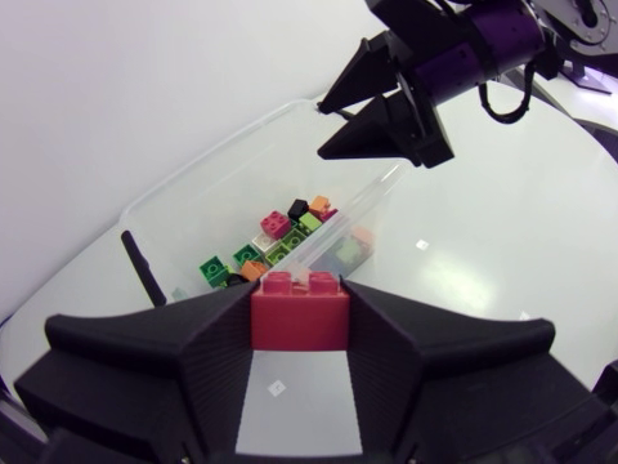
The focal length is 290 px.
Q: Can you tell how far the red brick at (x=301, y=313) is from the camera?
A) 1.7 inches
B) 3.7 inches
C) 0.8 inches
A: B
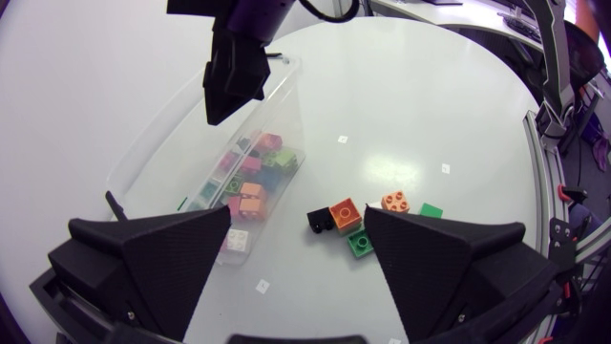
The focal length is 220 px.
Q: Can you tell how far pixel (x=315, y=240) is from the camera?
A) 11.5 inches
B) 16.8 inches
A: A
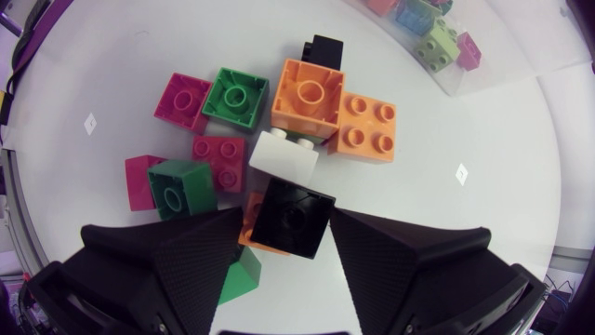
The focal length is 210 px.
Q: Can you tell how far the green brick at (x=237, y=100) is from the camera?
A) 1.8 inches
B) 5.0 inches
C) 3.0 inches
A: B
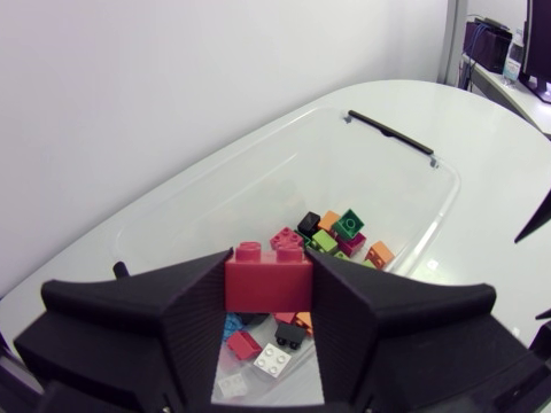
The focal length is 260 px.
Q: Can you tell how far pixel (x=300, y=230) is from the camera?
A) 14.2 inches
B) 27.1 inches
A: A
